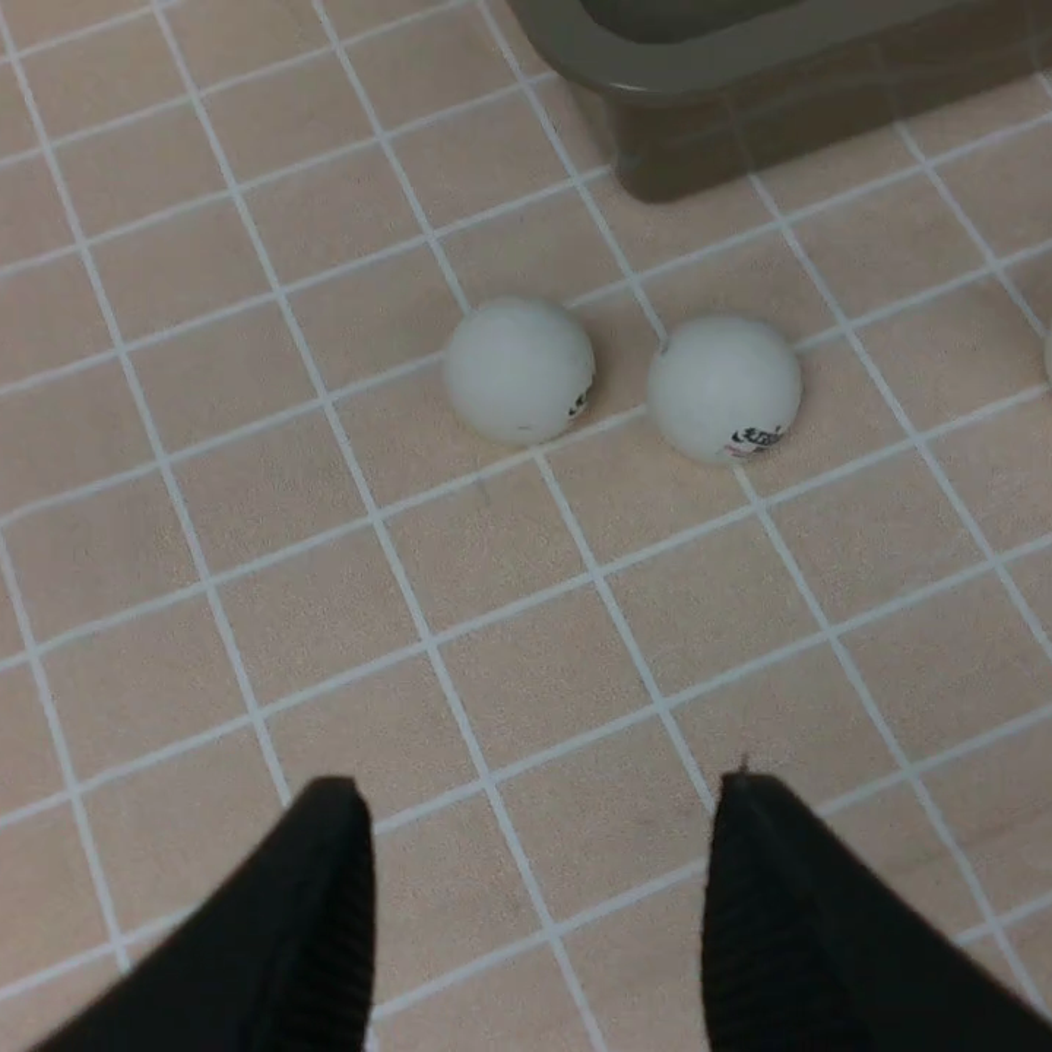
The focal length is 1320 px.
Question: If the camera panned left, would the white table tennis ball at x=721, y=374's distance from the centre of the view grow?
A: yes B: no
Answer: A

Question: Would turning the camera right swing it toward or away from the white table tennis ball?
A: toward B: away from
Answer: A

